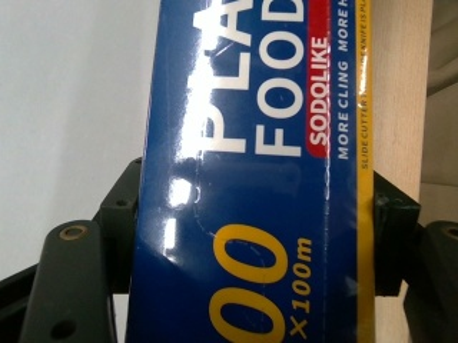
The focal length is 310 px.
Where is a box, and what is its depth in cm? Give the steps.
Position in the image: (255, 272)
Opposite edges: (143, 171), (372, 171)
Size in pixels = 372 - 143 = 229 px
True size ~ 5.5 cm
Depth = focal length * true size / size in pixels = 310 * 5.5 / 229 = 7.4 cm
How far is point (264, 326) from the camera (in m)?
0.068
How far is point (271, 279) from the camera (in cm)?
7.0
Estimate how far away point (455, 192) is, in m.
0.184
